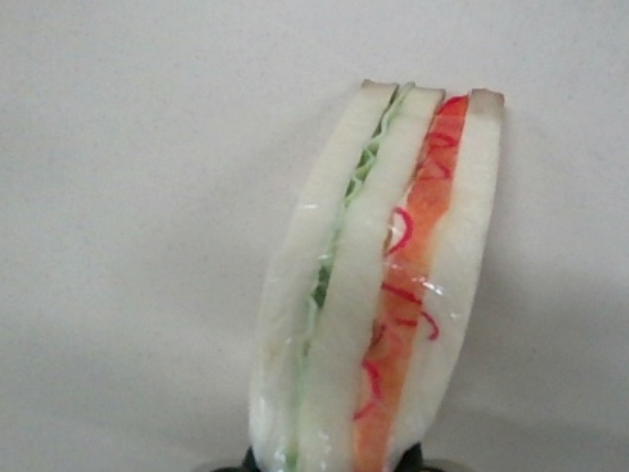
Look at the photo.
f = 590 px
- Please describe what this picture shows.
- The picture shows a sandwich in clear wrapping, with layers of green and orange-red filling between slices of white bread, against a light background.
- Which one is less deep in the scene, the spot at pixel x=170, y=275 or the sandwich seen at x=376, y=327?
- the sandwich seen at x=376, y=327
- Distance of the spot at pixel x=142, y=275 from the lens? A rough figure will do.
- 22cm
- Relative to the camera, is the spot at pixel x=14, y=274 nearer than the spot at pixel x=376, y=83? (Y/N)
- N
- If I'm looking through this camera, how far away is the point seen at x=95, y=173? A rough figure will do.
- 22cm
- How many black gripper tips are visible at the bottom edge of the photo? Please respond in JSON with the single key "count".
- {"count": 2}
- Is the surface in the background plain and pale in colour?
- Yes, it is plain and pale.
